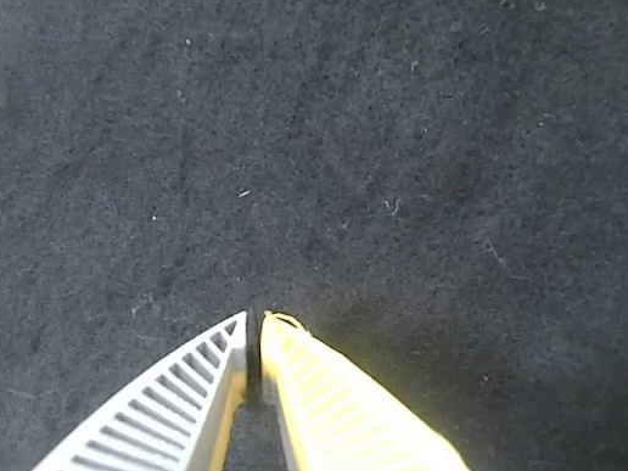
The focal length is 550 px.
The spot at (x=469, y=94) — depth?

~0.146 metres

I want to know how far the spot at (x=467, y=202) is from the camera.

~0.142 metres

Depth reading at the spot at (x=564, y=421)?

~0.130 metres

